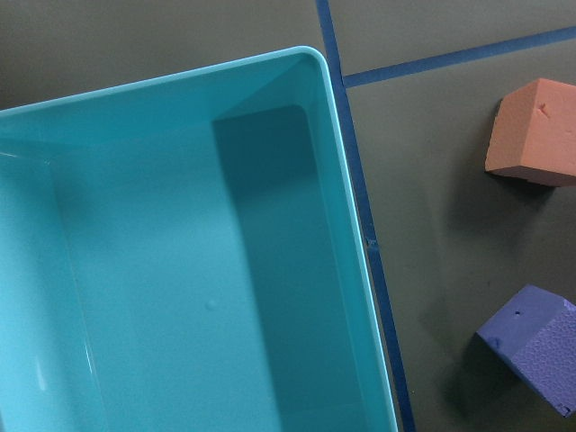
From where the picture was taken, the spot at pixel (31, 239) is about 31.4 cm away.
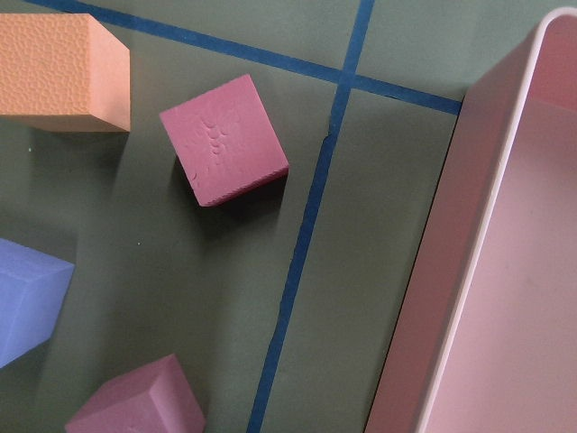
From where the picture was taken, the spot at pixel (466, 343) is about 30.5 cm away.
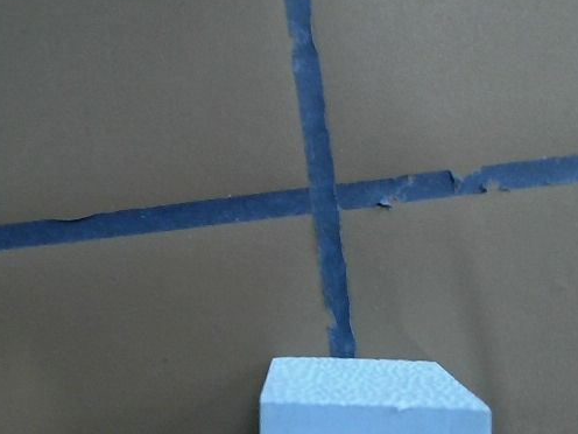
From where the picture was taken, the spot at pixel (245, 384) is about 20.6 cm away.
